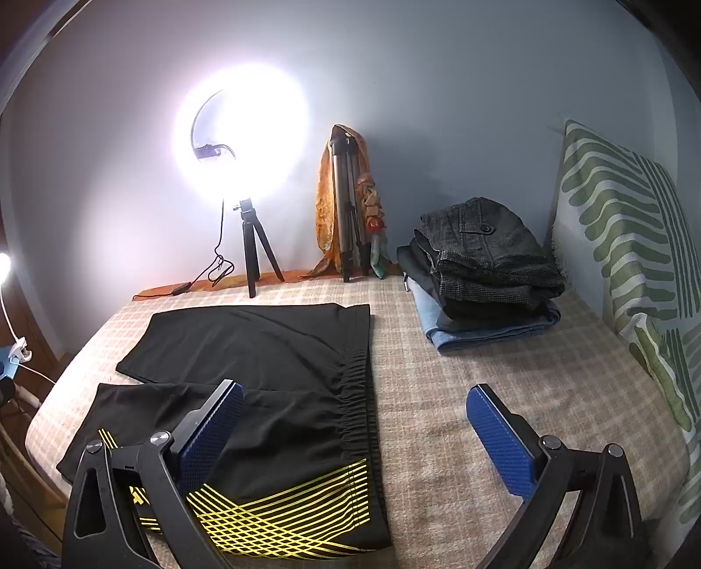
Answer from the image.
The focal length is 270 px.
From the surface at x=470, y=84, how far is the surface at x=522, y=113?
About 14.5cm.
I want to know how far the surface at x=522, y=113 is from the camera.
About 41.9cm.
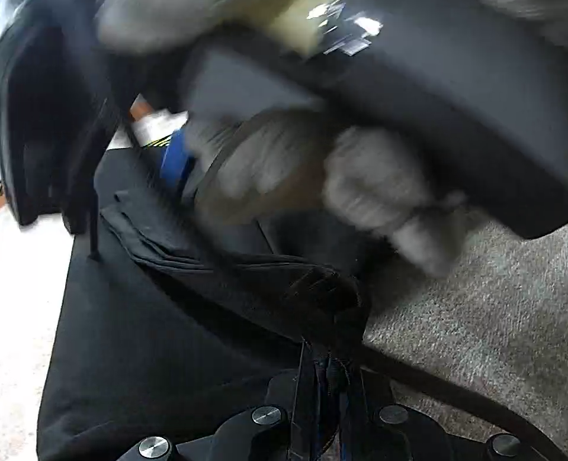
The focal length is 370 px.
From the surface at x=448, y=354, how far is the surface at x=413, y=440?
About 6.5cm.
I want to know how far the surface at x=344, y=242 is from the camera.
About 16.0cm.
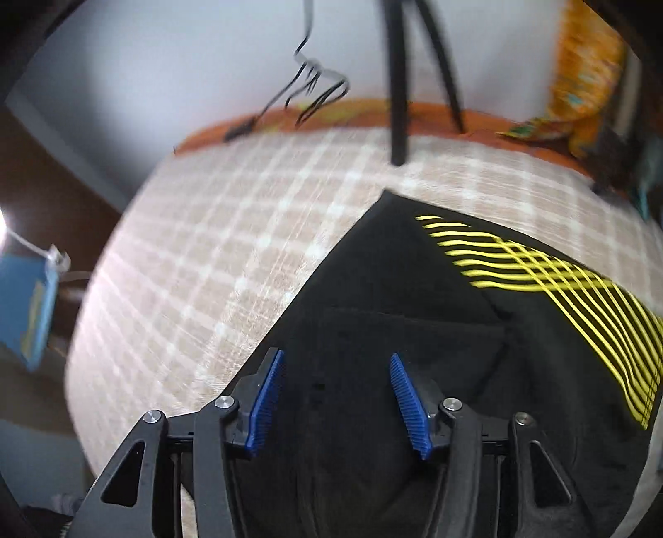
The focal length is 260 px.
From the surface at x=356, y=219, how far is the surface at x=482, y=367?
About 13.2cm.
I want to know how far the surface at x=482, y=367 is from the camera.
About 11.3cm.
